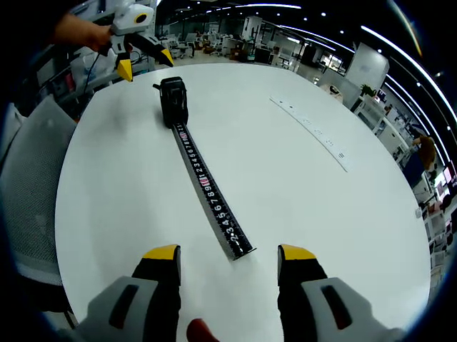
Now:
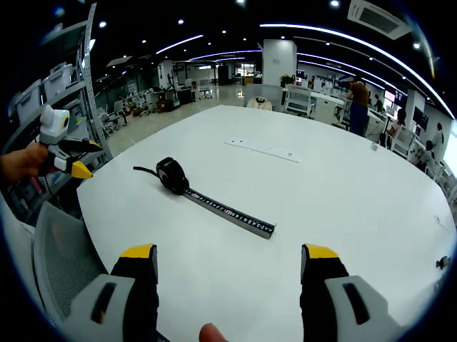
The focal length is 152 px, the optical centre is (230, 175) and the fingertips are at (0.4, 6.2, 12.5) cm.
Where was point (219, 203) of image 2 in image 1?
[203, 161]
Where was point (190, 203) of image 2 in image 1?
[172, 142]
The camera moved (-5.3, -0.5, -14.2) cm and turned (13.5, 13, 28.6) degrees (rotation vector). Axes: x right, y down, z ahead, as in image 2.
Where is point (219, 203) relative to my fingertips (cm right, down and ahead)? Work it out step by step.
Match in image 1: (203, 161)
Lens distortion: small
Corrected for the turn = (203, 161) rotated by (-13.5, -13, -28.6) degrees = (171, 221)
Parallax in x = 171 - 219 = -48 px
Pixels from centre = 171 - 230 = -59 px
Depth = (focal length · move right - pixels from centre · move ahead) / parallax = (152 · (-5.3) - (-59) · (-14.2)) / (-48) = (-805.6 - 837.8) / (-48) = -1643.4 / (-48) = 34.2 cm
Right of the camera = (x - centre x) · depth / focal length = (219 - 230) · 34.2 / 152 = -2.5 cm
Down from the camera = (y - centre y) · depth / focal length = (203 - 175) · 34.2 / 152 = 6.3 cm
From the fingertips = (right, down, depth) - fingertips = (-2.5, 6.3, 34.2) - (0.4, 6.2, 12.5) = (-2.9, 0.1, 21.7) cm
Would the fingertips close on that exact spot? no
